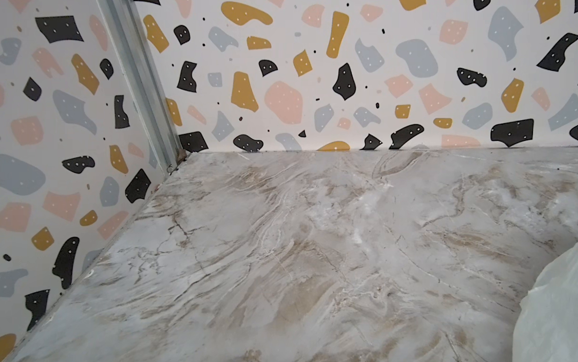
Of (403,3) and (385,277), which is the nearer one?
(385,277)

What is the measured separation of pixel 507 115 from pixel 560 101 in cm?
6.5

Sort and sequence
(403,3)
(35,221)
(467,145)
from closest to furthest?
(35,221)
(403,3)
(467,145)

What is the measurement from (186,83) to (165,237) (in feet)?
0.841

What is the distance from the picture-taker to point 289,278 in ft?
0.906

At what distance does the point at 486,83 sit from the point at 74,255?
0.564 meters

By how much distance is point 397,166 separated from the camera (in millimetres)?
421

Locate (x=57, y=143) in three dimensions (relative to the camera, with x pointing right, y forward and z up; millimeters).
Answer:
(-256, 387, 34)

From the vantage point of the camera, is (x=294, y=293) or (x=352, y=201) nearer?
(x=294, y=293)

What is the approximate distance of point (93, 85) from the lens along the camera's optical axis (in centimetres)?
44.4

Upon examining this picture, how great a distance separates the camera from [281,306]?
251mm

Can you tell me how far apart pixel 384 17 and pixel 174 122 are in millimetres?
346

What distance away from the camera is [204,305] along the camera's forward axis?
263 millimetres

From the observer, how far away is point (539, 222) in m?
0.296

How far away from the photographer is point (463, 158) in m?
0.419

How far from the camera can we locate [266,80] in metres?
0.498

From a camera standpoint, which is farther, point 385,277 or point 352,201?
point 352,201

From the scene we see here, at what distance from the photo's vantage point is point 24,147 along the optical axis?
1.154 ft

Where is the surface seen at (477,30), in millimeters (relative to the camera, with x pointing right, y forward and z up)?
(239, 423, 172)

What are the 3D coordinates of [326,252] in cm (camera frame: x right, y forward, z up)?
(3.7, 29.9, -6.6)

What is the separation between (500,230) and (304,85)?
0.318m

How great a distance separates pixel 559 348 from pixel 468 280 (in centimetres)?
9.7

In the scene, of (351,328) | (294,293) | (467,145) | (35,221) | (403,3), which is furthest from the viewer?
(467,145)
